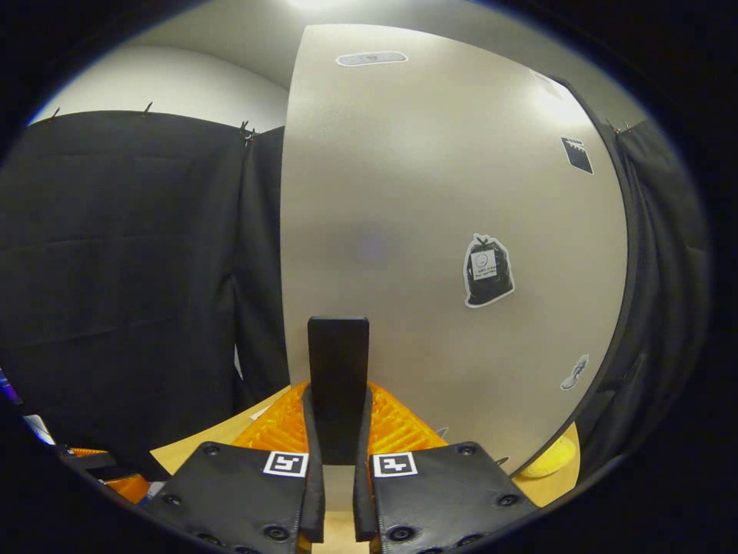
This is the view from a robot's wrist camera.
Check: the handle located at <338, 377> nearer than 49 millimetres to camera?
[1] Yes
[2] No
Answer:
[2]
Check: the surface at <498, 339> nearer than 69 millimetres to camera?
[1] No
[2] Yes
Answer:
[1]
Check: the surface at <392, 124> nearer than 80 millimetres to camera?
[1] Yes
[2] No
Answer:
[2]
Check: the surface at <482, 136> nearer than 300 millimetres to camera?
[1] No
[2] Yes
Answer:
[2]
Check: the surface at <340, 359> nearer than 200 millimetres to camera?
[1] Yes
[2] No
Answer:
[1]
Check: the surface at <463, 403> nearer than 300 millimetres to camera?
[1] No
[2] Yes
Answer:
[2]
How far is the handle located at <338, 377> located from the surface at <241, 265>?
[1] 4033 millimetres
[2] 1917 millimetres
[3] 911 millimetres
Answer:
[3]
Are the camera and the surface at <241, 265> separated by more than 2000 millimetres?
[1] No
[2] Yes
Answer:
[1]
